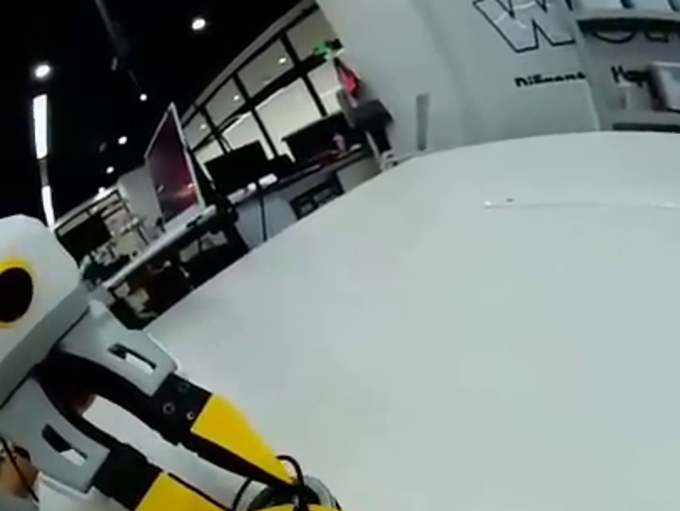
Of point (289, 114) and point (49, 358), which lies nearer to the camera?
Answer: point (49, 358)
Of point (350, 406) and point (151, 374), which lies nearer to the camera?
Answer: point (151, 374)
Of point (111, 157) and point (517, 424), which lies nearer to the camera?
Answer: point (517, 424)
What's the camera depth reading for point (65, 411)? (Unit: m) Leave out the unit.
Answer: 0.107
